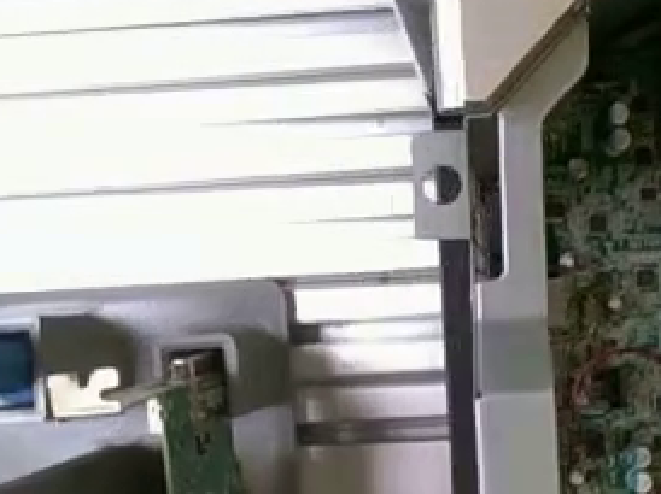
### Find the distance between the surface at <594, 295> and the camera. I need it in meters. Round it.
The camera is 0.34 m from the surface at <594, 295>.

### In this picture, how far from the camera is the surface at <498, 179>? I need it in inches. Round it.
The camera is 8 in from the surface at <498, 179>.

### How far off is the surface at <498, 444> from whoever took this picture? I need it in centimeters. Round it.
Its depth is about 19 cm.

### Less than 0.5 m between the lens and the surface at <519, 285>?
Yes

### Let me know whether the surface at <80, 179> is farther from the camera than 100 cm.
No

